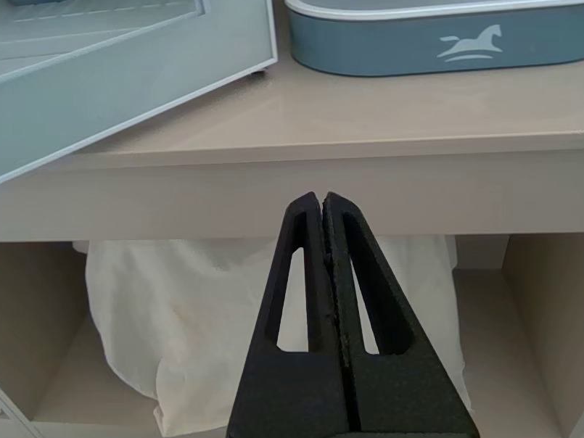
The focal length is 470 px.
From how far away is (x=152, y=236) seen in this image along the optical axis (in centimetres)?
45.9

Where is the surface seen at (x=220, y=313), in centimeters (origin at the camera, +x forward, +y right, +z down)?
(65.2, -10.0, 13.1)

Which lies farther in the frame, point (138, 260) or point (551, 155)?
point (138, 260)

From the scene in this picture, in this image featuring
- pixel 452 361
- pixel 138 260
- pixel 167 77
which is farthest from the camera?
pixel 452 361

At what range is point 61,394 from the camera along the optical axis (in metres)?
0.771

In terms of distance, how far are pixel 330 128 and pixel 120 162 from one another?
6.98 inches

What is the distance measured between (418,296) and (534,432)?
0.919ft

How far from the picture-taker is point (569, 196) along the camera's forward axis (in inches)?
15.64

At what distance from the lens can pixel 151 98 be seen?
1.290 feet

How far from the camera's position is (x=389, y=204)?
16.09 inches

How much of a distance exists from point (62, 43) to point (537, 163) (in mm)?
462

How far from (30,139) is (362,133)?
25.0 centimetres

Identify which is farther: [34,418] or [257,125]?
[34,418]

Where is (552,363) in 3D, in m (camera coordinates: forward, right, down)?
(0.700, 0.388, 0.216)

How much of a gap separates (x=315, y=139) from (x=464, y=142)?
114 millimetres

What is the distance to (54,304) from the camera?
80.8 cm

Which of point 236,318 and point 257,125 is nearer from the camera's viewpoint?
point 257,125

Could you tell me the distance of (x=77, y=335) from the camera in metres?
0.860

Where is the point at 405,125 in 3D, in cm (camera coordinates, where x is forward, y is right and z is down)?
(38.0, 9.0, -7.4)

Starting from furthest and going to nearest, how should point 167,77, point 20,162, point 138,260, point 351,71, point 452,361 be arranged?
point 452,361, point 138,260, point 351,71, point 167,77, point 20,162

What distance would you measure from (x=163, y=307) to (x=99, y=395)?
0.800 ft

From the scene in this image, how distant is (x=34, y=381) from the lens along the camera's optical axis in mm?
750

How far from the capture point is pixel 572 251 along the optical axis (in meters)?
0.647
